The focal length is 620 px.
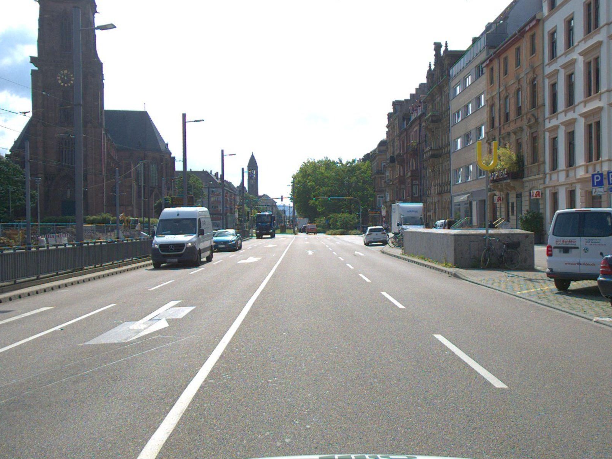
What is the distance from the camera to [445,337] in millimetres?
8799

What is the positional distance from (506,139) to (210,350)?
151 feet

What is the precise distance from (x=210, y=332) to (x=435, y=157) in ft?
222

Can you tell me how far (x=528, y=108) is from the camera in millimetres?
44775

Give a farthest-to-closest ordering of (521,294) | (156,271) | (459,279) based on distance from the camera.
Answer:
1. (156,271)
2. (459,279)
3. (521,294)

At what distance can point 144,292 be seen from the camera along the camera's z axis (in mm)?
16597

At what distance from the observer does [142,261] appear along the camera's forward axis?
29504 millimetres

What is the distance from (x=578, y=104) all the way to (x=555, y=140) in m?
4.27

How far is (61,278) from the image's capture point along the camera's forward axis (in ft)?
64.6

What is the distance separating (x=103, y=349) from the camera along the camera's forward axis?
846cm

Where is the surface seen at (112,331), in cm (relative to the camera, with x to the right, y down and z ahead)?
(-310, 155, 1007)

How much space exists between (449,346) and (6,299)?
37.4 feet

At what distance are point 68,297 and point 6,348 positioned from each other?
7.51 meters

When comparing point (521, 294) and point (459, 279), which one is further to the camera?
point (459, 279)

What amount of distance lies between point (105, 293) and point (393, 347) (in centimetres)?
1080

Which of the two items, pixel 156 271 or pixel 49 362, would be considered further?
pixel 156 271

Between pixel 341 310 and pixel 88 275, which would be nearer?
pixel 341 310

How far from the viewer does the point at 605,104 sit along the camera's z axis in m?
33.3

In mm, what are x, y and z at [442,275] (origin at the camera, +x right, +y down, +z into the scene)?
(4687, 1497, 21066)

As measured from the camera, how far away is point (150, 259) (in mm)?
31003

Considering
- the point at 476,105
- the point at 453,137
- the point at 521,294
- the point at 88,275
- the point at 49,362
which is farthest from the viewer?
the point at 453,137

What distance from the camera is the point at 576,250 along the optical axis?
14752 millimetres

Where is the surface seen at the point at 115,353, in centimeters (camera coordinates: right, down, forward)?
(-241, 150, 797)
